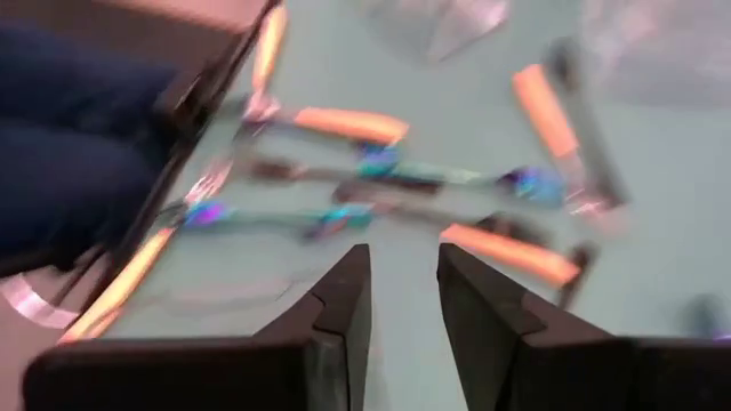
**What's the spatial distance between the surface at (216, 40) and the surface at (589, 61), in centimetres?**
Somewhere around 45.7 cm.

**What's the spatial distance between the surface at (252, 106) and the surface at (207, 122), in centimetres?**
Somewhere around 5.2 cm.

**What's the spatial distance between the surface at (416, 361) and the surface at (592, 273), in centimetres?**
Somewhere around 17.7 cm.

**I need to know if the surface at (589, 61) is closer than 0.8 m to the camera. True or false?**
True

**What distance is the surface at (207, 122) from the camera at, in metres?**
The camera is 0.400 m from the surface at (207, 122).

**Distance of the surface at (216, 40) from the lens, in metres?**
Approximately 0.467 m.

